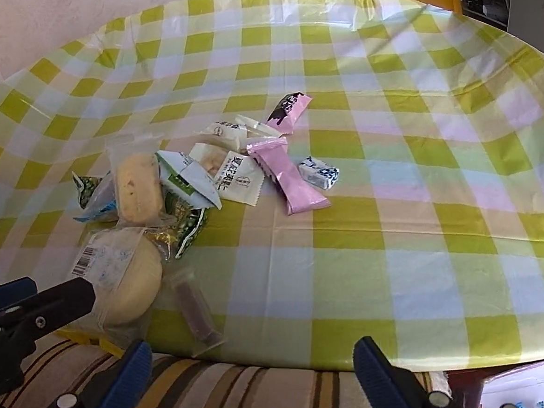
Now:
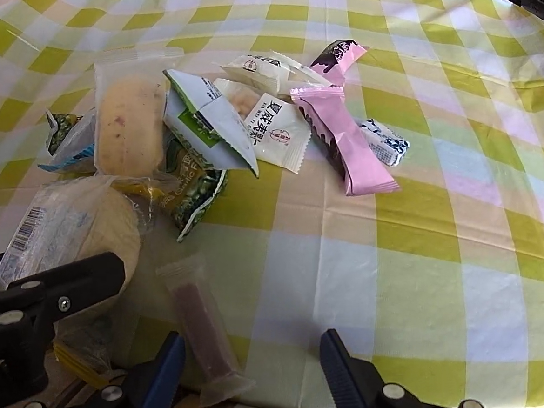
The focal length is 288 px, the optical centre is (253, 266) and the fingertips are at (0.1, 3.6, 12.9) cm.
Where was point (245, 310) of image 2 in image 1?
[222, 298]
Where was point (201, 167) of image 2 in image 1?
[187, 209]
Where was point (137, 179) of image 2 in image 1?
[150, 221]
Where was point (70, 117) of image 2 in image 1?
[92, 179]
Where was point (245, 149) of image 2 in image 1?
[211, 194]
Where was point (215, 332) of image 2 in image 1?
[202, 311]
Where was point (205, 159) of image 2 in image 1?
[188, 203]
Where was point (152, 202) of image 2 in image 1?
[158, 234]
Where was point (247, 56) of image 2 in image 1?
[215, 123]
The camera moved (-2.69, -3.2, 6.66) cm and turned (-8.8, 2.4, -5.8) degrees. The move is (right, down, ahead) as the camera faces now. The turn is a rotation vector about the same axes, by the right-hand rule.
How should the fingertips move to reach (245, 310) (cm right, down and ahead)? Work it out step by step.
Same point in image 1: (222, 298)
Lens distortion: small
With the camera's turn undone = (222, 298) rotated by (8.8, -2.4, 5.8) degrees = (209, 250)
Disparity in y = 250 - 310 = -60 px
Pixels from centre = 250 - 266 = -16 px
Depth = (focal length * move down - pixels from centre * move ahead) / disparity = (288 * (-3.2) - (-16) * 6.66) / (-60) = (-921.6 - (-106.56)) / (-60) = -815.04 / (-60) = 13.6 cm
Right of the camera = (x - centre x) * depth / focal length = (245 - 253) * 13.6 / 288 = -0.4 cm
Down from the camera = (y - centre y) * depth / focal length = (310 - 266) * 13.6 / 288 = 2.1 cm
Offset = (right, down, depth) - fingertips = (-0.4, 2.1, 13.6) - (0.1, 3.6, 12.9) = (-0.5, -1.5, 0.7) cm
Is that point where the fingertips would close? maybe
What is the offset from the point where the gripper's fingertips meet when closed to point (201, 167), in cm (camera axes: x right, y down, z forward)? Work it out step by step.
Same point in image 1: (187, 209)
Lens distortion: small
With the camera's turn undone = (187, 209) rotated by (8.8, -2.4, 5.8) degrees = (180, 153)
Disparity in x = 180 - 201 = -21 px
Pixels from centre = 180 - 253 = -73 px
Depth = (focal length * move right - pixels from centre * move ahead) / disparity = (288 * (-2.69) - (-73) * 6.66) / (-21) = (-774.72 - (-486.18)) / (-21) = -288.54 / (-21) = 13.7 cm
Right of the camera ~ -2.6 cm
Down from the camera ~ -5.0 cm
Offset = (right, down, depth) - fingertips = (-2.6, -5.0, 13.7) - (0.1, 3.6, 12.9) = (-2.7, -8.6, 0.8) cm
Is that point where the fingertips would close? no
